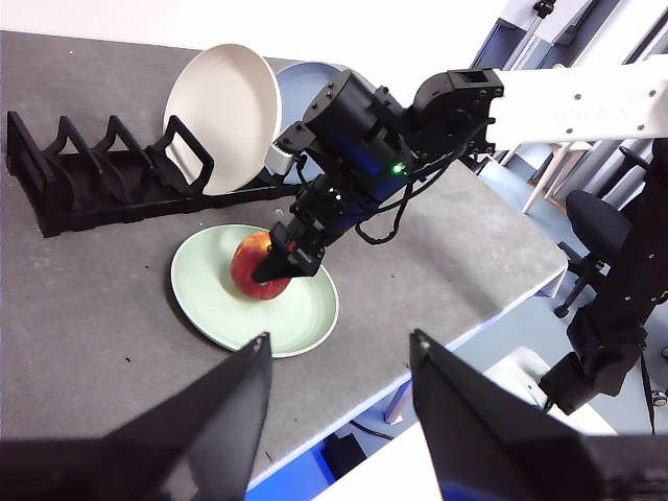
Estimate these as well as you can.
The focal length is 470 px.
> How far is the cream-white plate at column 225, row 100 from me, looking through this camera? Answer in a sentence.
Relative to the camera, the cream-white plate at column 225, row 100 sits at a depth of 64.7 centimeters.
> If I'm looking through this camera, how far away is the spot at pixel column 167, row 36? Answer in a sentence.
Seen from the camera, the spot at pixel column 167, row 36 lies at a depth of 90.7 centimeters.
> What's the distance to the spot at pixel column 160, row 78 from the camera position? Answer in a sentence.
Relative to the camera, the spot at pixel column 160, row 78 sits at a depth of 82.8 centimeters.
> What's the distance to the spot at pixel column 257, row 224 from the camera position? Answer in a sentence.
Along the camera's viewing axis, the spot at pixel column 257, row 224 is 66.3 centimeters out.
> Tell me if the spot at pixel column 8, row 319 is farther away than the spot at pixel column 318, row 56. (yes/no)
no
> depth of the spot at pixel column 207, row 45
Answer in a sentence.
The z-distance from the camera to the spot at pixel column 207, row 45 is 97.2 centimeters.
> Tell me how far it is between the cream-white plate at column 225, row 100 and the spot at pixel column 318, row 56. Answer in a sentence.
As the crow flies, the cream-white plate at column 225, row 100 to the spot at pixel column 318, row 56 is 60.1 centimeters.
